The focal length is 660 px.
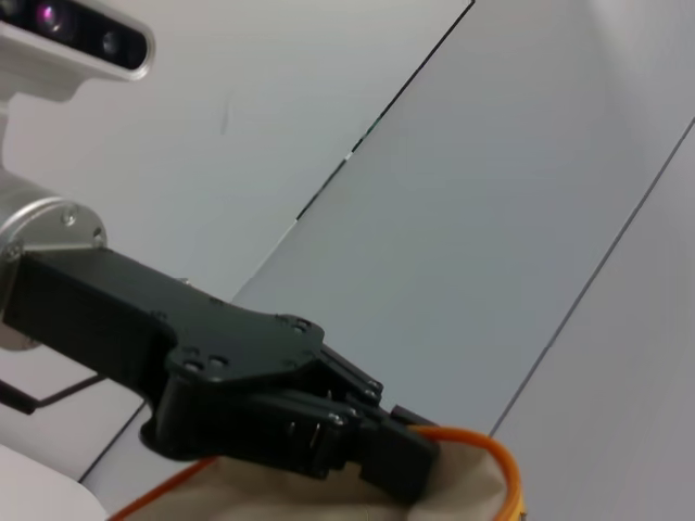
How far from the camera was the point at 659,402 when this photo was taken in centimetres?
51.6

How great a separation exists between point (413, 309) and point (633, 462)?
254 mm

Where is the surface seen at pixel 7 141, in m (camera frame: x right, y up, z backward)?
(-0.334, 0.116, -0.637)

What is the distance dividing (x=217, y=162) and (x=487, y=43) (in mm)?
362

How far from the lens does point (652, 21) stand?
715mm

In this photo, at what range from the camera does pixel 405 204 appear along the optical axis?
762 mm

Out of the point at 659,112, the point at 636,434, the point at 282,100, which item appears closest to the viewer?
the point at 636,434

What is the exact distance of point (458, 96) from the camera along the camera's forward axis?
803mm

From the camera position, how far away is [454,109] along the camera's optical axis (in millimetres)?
795

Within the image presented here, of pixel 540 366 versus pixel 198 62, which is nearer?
pixel 540 366

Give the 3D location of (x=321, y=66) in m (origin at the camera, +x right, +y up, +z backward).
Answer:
(-0.041, 0.245, -0.826)

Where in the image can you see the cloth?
(456, 490)

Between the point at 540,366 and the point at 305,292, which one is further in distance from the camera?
the point at 305,292

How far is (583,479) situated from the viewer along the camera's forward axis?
51.1 centimetres

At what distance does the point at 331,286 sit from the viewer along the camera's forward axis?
754mm

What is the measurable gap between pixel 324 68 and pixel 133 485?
54.9cm

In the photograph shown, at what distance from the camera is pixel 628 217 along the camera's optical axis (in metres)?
0.618

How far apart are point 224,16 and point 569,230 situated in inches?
17.22
